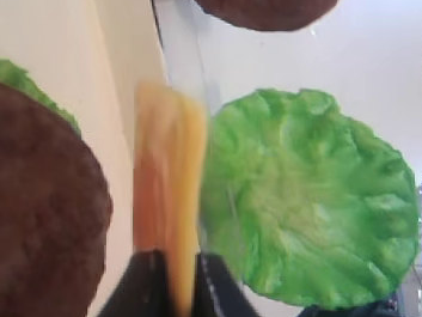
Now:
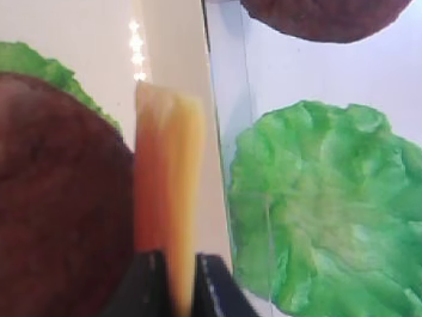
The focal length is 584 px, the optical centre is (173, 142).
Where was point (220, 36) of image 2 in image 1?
[177, 33]
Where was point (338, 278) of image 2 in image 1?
[306, 256]
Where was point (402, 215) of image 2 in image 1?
[358, 192]
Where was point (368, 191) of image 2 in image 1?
[325, 171]
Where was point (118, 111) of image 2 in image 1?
[80, 108]
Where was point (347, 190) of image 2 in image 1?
[306, 171]
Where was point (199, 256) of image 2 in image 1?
on the gripper
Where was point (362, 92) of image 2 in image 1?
[332, 81]
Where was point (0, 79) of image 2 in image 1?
out of view
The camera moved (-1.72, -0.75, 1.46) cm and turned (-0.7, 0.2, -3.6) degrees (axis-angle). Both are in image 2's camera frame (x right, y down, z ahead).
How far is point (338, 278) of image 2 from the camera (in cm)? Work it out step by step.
Same point in image 1: (306, 256)
Lens distortion: small
Without the rotation = (306, 256) rotated by (0.7, -0.2, 3.6) degrees = (296, 257)
Disparity in x = 296 - 338 = -42 px
Pixels from centre = 296 - 173 = 123 px
Depth = (focal length * move right - pixels from centre * move ahead) / disparity = (584 * (-1.72) - 123 * 1.46) / (-42) = (-1004.48 - 179.58) / (-42) = -1184.06 / (-42) = 28.2 cm
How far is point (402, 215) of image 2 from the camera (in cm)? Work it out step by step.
Same point in image 1: (358, 192)
Lens distortion: small
Without the rotation = (358, 192) rotated by (0.7, -0.2, 3.6) degrees = (352, 196)
Disparity in x = 352 - 402 = -50 px
Pixels from centre = 352 - 173 = 179 px
Depth = (focal length * move right - pixels from centre * move ahead) / disparity = (584 * (-1.72) - 179 * 1.46) / (-50) = (-1004.48 - 261.34) / (-50) = -1265.82 / (-50) = 25.3 cm
